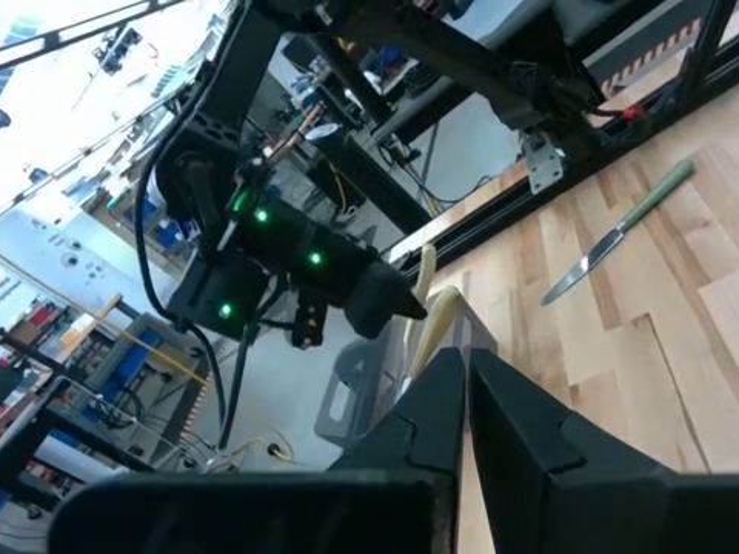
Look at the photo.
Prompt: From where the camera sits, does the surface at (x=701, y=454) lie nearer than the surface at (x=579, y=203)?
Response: Yes.

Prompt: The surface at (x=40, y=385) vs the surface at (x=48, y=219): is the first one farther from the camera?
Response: No.

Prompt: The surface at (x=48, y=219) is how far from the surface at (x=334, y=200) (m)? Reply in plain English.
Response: approx 2.62 m

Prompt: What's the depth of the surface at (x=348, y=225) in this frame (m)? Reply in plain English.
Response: Roughly 4.60 m from the viewpoint.

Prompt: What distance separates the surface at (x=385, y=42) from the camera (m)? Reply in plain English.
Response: It's 0.52 m away.

